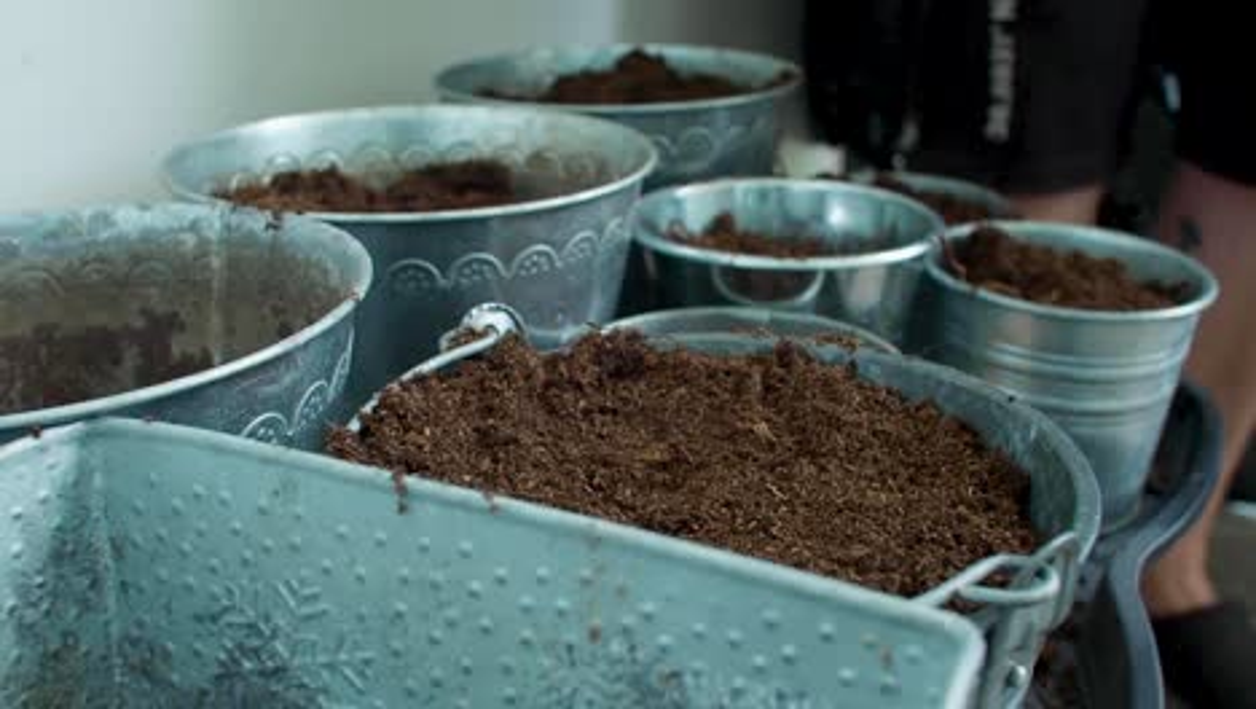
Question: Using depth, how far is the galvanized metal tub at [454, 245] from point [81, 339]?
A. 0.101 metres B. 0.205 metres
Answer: B

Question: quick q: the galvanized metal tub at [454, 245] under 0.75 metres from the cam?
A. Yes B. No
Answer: B

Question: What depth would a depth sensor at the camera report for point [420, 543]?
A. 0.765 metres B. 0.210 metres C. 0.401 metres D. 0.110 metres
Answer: A

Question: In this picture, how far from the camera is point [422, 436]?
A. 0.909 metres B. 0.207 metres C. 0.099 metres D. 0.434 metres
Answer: A

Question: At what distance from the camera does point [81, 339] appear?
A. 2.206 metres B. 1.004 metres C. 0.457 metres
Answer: B

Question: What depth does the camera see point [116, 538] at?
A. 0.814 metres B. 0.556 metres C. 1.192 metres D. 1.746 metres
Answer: A

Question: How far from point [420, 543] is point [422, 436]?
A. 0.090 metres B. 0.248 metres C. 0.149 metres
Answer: C

